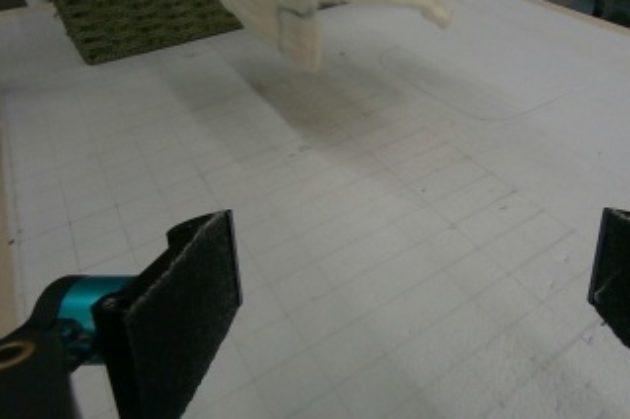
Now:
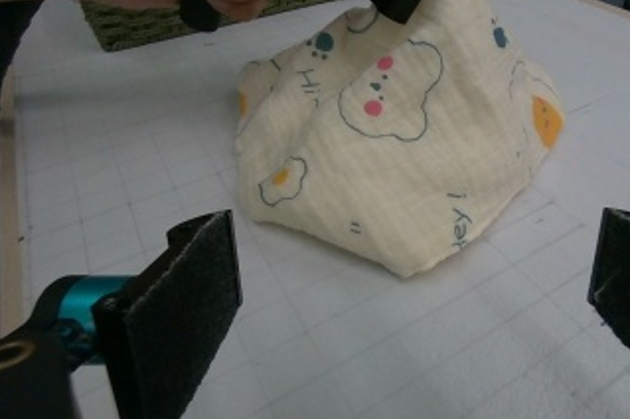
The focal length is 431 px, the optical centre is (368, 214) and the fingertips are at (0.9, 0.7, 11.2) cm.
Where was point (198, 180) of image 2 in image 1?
[182, 182]
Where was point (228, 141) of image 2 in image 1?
[210, 145]
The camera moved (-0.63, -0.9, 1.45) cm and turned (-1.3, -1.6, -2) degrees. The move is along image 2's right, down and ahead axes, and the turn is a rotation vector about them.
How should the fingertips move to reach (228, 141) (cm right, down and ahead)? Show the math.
Match in image 1: (210, 145)
Lens distortion: small, but there's too little parallax to triangulate reliably
Estimated depth ≈ 26.5 cm
Right of the camera = (x - centre x) × depth / focal length = (228 - 368) × 26.5 / 431 = -8.6 cm
Down from the camera = (y - centre y) × depth / focal length = (141 - 214) × 26.5 / 431 = -4.5 cm
From the fingertips = (right, down, depth) - fingertips = (-8.6, -4.5, 26.5) - (0.9, 0.7, 11.2) = (-9.5, -5.2, 15.3) cm
Would the fingertips close on that exact spot? no
